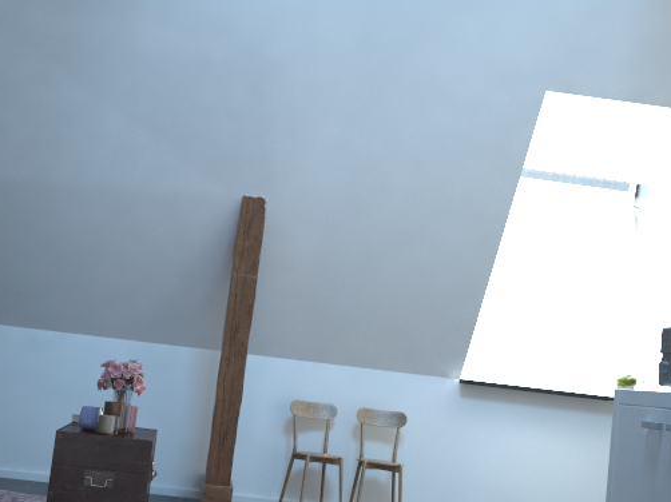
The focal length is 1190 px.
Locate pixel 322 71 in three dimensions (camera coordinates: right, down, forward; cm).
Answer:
(-7, -100, 657)

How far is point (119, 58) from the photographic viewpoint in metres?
6.49

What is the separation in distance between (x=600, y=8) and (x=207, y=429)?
3.55 metres

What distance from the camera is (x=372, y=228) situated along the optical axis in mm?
7179

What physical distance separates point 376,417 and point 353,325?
62 cm

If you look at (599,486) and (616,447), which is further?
(599,486)

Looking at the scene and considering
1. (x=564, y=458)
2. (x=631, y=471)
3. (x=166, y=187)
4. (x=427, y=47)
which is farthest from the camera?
(x=564, y=458)

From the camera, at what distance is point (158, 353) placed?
765 centimetres

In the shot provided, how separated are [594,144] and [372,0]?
2.27 m

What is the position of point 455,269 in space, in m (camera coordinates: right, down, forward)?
(0.74, 0.11, 7.36)

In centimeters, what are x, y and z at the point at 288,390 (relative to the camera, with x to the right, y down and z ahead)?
(-31, 91, 773)

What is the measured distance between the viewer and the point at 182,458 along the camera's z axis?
24.9 feet

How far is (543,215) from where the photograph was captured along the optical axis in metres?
14.1

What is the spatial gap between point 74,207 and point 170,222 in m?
0.58

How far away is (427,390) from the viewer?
25.7 ft

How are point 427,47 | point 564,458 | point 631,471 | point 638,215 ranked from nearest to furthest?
point 631,471
point 427,47
point 564,458
point 638,215

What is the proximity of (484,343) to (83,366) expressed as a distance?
1732 cm

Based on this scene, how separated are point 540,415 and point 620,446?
4.29 meters

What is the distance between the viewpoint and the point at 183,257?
286 inches

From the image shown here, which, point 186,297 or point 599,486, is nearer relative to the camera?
point 186,297

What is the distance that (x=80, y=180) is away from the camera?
22.7 feet

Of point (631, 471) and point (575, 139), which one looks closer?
point (631, 471)

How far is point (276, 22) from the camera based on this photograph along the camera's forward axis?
6.39 m
